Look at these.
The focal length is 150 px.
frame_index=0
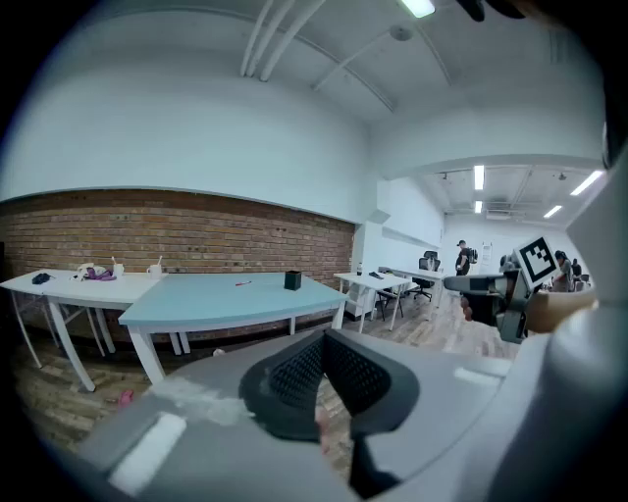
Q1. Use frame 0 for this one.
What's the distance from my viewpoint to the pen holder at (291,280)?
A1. Depth: 92.1 centimetres.

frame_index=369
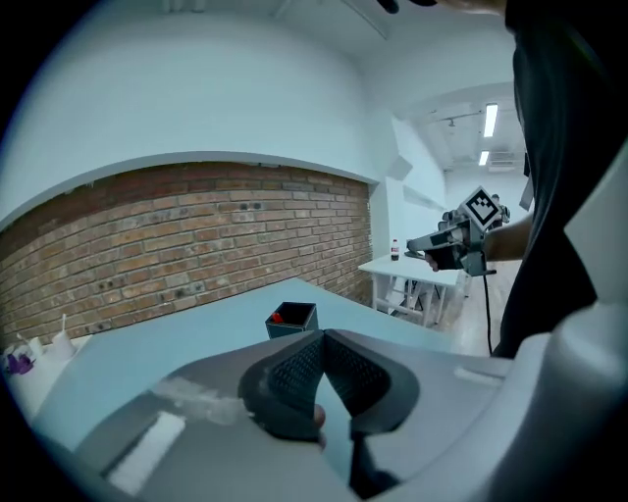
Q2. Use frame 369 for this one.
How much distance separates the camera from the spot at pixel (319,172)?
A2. It's roughly 92.1 centimetres from the lens.

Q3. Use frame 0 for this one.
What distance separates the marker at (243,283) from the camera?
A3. Its depth is about 94.9 centimetres.

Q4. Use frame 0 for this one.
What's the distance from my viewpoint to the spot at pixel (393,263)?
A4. It's roughly 264.1 centimetres from the lens.

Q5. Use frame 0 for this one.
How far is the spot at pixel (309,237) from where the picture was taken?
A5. Somewhere near 158.8 centimetres.

